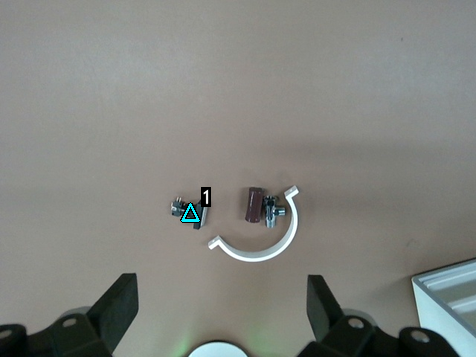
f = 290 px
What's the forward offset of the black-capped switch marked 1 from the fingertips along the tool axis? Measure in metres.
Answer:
0.36
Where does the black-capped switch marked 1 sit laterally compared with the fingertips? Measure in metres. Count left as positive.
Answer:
0.08
